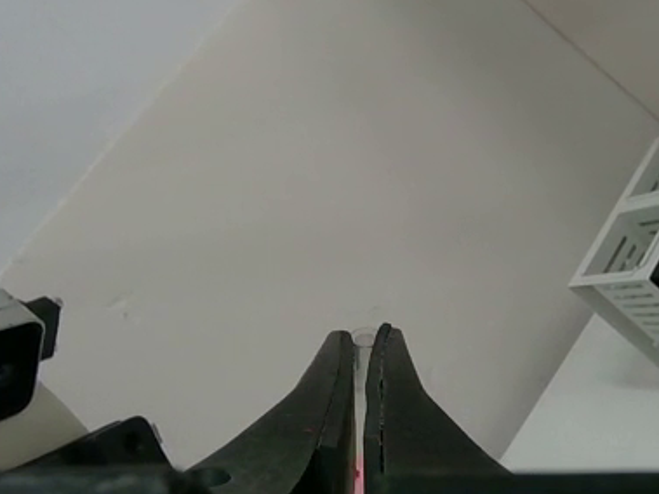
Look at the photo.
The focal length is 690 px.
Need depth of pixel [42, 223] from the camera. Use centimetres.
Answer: 74 cm
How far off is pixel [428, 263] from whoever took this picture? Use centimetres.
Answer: 80 cm
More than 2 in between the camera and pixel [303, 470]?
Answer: yes
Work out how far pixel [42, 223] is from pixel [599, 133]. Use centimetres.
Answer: 67 cm
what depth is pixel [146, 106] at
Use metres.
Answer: 0.76 m
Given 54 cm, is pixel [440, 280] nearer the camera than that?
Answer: no
